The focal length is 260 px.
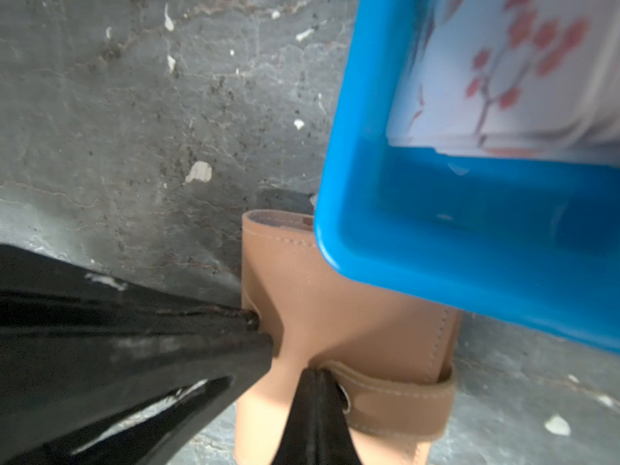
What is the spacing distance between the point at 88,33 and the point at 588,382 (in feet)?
0.707

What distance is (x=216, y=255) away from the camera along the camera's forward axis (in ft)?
0.367

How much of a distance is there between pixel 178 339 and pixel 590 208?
0.119 m

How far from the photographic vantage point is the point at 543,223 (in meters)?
0.075

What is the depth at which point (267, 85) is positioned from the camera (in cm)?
9.0

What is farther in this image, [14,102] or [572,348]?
[14,102]

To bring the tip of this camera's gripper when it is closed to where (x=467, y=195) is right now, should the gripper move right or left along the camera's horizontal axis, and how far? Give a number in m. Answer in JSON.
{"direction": "right", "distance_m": 0.045}

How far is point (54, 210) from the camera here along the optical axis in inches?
5.20

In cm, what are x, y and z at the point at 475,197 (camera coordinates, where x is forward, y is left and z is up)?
(7.8, -5.1, 1.0)

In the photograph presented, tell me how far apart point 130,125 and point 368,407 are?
13.3 centimetres

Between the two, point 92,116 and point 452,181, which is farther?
point 92,116

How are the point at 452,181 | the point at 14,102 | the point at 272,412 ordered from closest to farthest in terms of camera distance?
the point at 452,181 → the point at 272,412 → the point at 14,102

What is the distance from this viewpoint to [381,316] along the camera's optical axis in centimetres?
8.1

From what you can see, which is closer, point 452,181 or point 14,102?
point 452,181

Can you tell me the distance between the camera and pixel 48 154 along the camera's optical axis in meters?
0.125

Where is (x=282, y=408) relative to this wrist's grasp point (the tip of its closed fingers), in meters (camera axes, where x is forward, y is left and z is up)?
(0.004, 0.014, -0.011)

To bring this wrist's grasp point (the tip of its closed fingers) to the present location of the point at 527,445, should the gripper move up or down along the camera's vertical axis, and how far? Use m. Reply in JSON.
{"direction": "down", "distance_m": 0.022}

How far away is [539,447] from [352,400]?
0.242 feet

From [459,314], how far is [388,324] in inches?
0.87

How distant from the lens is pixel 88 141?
11.7 centimetres

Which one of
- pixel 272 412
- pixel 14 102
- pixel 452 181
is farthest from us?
pixel 14 102

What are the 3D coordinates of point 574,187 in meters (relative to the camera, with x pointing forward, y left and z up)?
(0.071, -0.075, 0.012)

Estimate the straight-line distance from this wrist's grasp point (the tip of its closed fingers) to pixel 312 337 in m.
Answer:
0.019

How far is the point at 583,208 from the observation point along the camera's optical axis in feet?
0.235

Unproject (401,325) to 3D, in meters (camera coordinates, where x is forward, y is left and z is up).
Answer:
(0.080, -0.029, -0.027)

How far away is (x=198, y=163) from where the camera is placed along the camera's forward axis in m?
0.104

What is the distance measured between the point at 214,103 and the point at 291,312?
0.248 ft
